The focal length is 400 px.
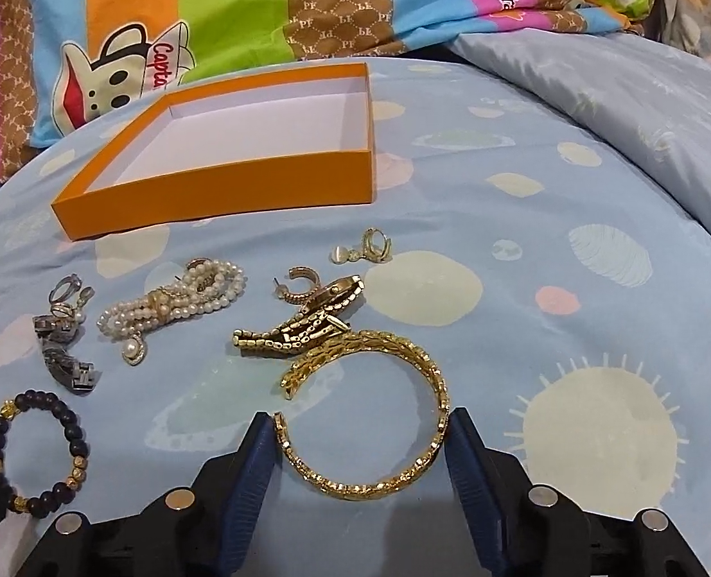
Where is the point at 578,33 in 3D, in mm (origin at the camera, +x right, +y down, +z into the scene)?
(386, -464, 515)

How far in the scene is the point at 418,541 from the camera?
0.316 feet

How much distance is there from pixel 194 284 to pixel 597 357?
0.170 metres

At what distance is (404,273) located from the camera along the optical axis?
17.0 centimetres

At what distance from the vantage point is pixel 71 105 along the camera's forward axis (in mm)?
400

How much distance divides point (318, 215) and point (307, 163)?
0.028 metres

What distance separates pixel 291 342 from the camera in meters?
0.141

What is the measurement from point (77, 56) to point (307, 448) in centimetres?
57.4

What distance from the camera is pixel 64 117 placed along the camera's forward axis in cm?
40.7

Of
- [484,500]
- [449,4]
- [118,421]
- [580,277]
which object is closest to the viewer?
[484,500]

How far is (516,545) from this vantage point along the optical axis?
0.199ft

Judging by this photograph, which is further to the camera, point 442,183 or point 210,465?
point 442,183

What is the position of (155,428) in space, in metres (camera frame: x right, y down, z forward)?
(-0.074, 0.050, 0.126)

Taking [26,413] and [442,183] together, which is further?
[442,183]

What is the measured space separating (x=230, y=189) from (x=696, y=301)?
9.88 inches

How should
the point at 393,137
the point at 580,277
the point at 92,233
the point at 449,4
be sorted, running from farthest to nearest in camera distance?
the point at 449,4 > the point at 393,137 > the point at 92,233 > the point at 580,277

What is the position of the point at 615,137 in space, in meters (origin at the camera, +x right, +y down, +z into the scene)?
(0.204, -0.125, 0.250)

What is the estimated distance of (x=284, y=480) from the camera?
11.2cm

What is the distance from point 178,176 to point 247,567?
0.187 m

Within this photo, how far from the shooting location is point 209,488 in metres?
0.078

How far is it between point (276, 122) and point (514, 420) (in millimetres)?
293

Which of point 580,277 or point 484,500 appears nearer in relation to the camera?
point 484,500

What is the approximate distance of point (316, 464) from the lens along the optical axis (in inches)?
4.56
